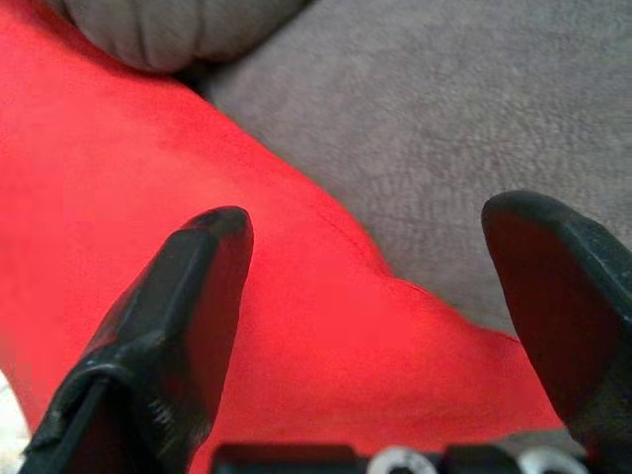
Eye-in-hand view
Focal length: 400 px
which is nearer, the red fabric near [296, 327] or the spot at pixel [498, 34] the red fabric near [296, 327]
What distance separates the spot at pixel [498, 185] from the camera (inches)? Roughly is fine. about 5 in
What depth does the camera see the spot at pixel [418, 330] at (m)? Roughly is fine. about 0.13 m
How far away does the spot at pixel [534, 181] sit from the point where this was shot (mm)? about 133 mm
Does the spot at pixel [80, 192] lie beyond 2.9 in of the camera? yes
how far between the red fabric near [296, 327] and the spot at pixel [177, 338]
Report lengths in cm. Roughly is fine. about 8 cm
